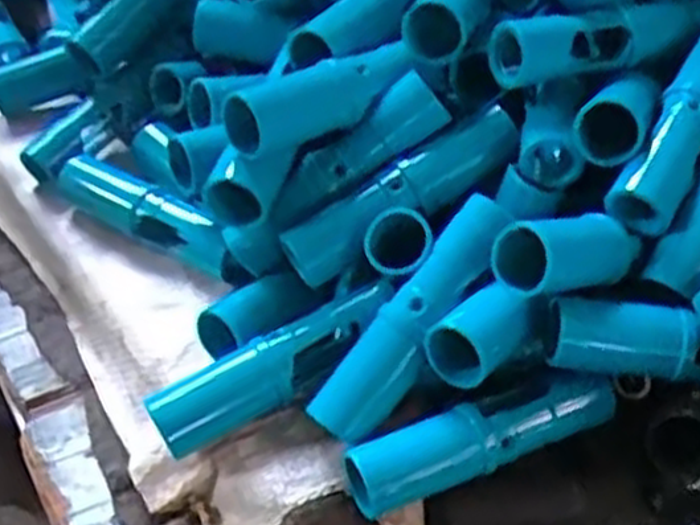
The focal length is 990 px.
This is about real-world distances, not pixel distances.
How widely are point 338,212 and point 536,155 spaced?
0.093 metres

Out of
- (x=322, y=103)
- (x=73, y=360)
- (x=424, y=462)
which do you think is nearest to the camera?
(x=424, y=462)

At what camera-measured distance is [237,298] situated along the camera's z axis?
46.6 cm

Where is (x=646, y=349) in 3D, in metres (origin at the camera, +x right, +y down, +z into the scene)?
(0.122, 0.036, 0.403)

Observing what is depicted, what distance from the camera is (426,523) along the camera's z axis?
0.416m

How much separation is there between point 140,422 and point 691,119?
0.952 feet

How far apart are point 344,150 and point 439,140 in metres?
0.045

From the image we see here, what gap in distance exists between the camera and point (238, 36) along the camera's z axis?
0.564 m

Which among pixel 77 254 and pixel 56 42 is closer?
pixel 77 254

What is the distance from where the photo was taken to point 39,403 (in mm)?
518

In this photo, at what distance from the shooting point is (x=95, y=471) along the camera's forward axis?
481 mm

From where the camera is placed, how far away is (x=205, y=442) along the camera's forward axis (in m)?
0.434

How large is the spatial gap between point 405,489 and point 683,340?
5.12 inches

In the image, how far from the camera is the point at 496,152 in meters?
0.462

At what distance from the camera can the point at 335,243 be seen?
0.453 meters

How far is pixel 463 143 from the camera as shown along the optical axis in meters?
0.462

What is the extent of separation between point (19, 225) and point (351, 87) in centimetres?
23.5

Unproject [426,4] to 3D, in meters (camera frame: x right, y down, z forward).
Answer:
(0.035, -0.117, 0.459)

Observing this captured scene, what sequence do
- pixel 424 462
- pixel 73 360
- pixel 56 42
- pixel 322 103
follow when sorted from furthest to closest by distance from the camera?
pixel 56 42 → pixel 73 360 → pixel 322 103 → pixel 424 462

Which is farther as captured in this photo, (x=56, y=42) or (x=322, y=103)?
(x=56, y=42)

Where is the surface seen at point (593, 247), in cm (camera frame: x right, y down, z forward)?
(10.2, -0.6, 41.1)

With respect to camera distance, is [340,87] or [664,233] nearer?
[664,233]
